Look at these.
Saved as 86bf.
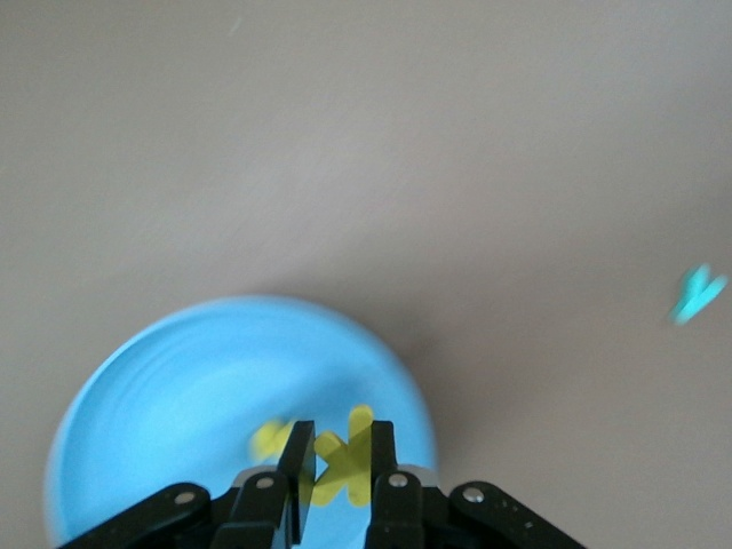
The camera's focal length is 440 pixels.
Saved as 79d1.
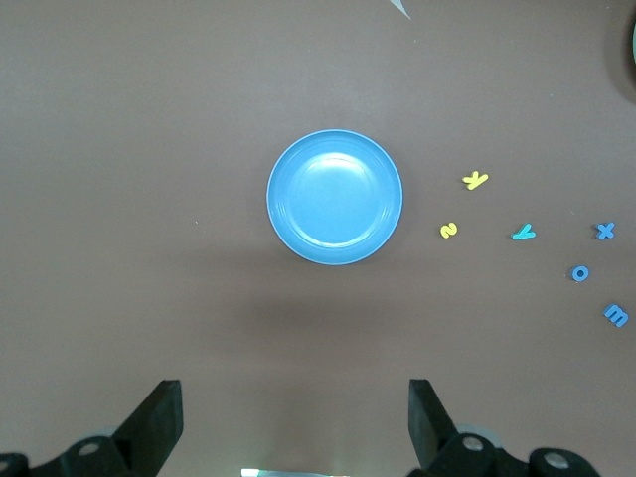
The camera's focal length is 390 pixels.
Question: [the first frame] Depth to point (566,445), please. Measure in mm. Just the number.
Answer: 283

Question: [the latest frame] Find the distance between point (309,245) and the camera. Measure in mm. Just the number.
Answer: 587

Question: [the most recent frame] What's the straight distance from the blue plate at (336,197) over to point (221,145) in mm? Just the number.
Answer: 188

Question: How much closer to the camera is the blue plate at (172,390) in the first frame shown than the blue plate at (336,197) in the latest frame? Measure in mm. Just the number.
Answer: 335

